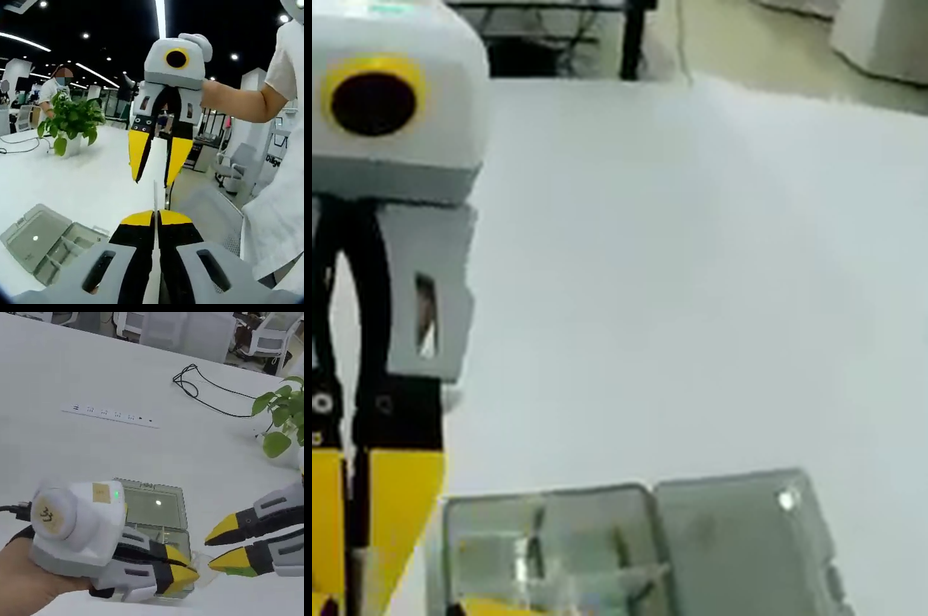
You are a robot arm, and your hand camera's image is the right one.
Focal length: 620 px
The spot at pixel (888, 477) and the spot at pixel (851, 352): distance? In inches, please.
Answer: About 5.0 inches apart.
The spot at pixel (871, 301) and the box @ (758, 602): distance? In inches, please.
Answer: About 14.4 inches apart.
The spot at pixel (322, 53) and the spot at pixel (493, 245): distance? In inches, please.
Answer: About 16.2 inches apart.
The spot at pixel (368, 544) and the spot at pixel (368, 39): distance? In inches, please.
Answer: About 5.2 inches apart.
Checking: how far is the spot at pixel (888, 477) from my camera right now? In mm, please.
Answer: Estimated at 445 millimetres.
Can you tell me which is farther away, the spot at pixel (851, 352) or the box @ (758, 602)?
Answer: The farther one is the spot at pixel (851, 352).
